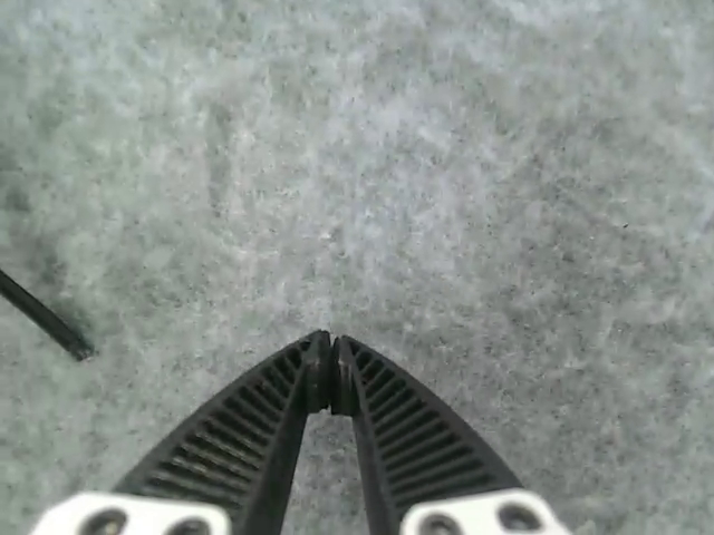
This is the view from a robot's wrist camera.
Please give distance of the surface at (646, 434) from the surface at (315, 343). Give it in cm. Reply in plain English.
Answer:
My estimate is 10.0 cm.
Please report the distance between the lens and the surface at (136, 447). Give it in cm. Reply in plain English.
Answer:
I'd say 12.6 cm.
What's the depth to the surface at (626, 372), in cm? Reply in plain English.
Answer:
Roughly 14.5 cm.
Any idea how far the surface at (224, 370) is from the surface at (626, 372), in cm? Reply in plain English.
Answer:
That's roughly 11.2 cm.
